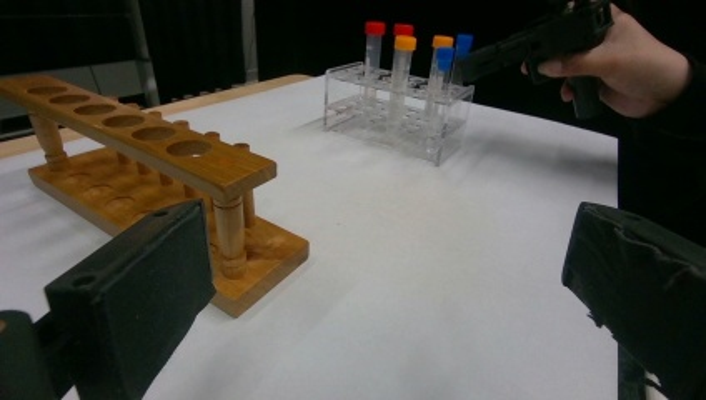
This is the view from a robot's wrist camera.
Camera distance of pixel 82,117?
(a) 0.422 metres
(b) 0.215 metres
b
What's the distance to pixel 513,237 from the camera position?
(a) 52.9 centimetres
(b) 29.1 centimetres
b
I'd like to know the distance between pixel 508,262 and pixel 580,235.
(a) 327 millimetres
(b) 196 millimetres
b
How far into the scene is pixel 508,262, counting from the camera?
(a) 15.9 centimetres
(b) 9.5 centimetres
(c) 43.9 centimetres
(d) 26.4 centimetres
d
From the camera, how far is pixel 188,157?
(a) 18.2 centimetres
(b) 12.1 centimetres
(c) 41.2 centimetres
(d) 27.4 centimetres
a
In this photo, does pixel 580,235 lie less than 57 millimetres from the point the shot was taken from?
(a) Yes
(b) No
b
